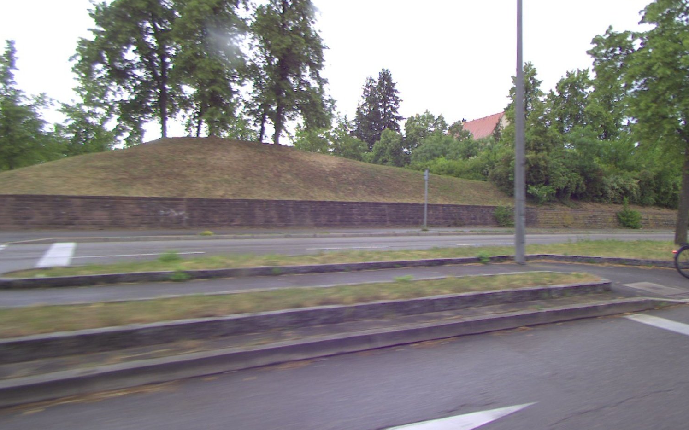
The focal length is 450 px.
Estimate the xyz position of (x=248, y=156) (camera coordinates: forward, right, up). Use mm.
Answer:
(25181, -5218, 3074)

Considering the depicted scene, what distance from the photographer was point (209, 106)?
78.4 ft

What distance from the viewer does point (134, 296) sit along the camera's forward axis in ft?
21.6

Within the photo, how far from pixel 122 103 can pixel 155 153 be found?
5.93 metres

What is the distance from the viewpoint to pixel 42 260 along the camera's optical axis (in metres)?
10.7

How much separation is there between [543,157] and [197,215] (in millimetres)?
22248

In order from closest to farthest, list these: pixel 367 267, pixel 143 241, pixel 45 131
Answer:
1. pixel 367 267
2. pixel 143 241
3. pixel 45 131

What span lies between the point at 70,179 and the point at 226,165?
6822 mm

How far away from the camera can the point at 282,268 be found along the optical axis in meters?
8.22

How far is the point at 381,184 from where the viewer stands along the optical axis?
89.2 ft

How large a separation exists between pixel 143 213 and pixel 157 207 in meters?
0.56

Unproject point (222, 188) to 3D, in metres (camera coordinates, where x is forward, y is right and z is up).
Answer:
(21.25, -5.61, 1.18)

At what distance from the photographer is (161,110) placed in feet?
94.3

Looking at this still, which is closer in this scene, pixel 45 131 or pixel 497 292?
pixel 497 292

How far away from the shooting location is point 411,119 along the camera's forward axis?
49879 millimetres

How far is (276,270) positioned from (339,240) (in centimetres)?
853

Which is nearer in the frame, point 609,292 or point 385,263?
point 609,292

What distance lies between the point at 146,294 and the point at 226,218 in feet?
43.0

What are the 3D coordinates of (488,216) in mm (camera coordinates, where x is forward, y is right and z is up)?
(26781, 8683, -63)

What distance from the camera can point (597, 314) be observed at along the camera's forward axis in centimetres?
631

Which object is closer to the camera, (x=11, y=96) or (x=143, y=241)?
(x=143, y=241)

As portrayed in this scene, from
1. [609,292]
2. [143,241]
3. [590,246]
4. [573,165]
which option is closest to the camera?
[609,292]

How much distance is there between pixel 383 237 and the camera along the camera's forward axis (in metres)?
18.2
